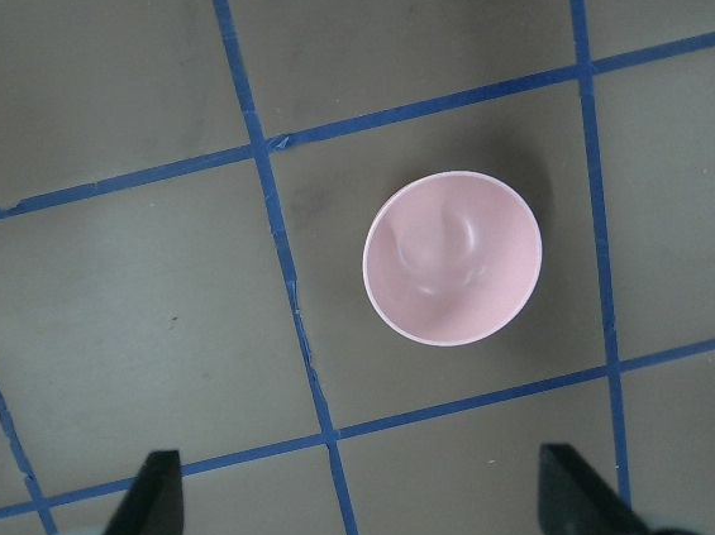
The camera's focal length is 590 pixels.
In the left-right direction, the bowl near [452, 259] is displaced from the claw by 8.9 centimeters right.
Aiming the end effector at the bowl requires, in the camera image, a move up.
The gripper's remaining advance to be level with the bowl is 28.2 centimeters.
